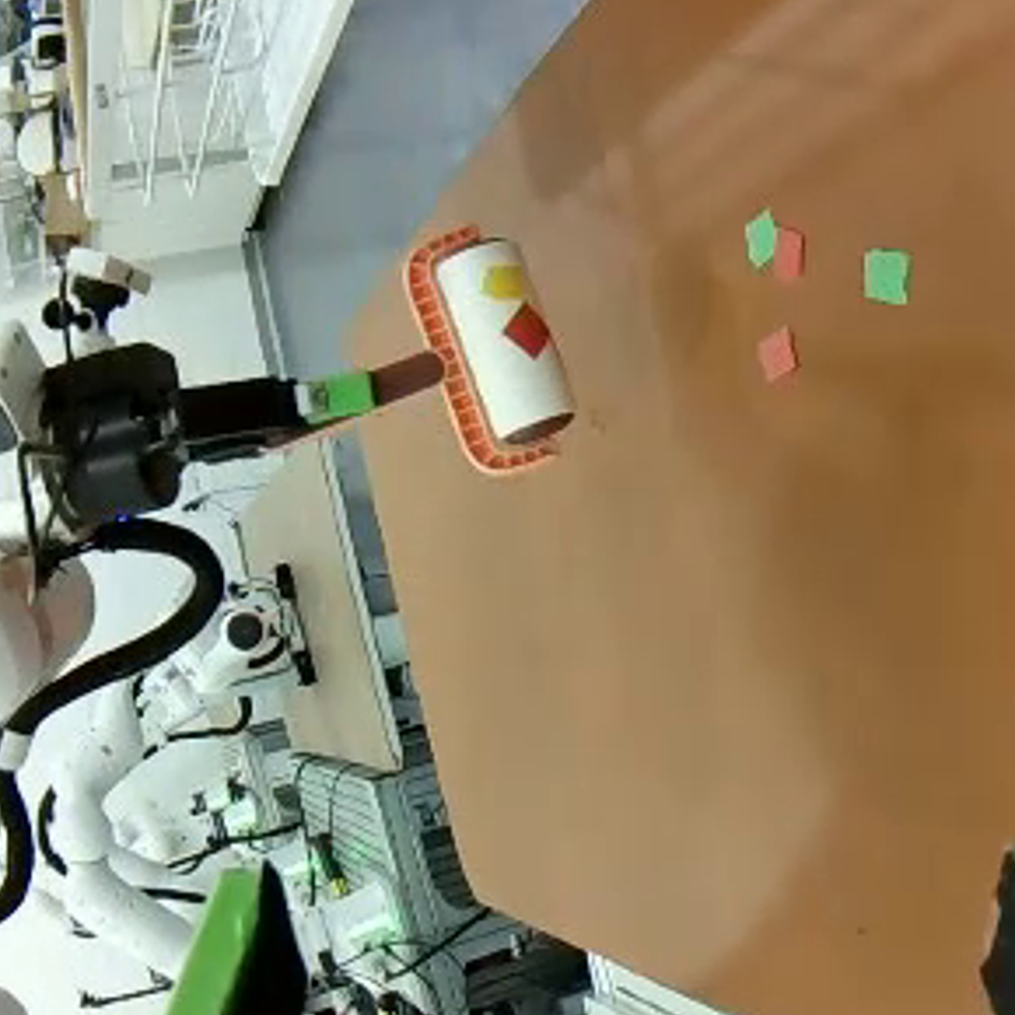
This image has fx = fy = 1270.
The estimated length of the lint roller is 14 centimeters.
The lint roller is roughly 6 centimeters across.
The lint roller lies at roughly 65 centimeters from the camera.
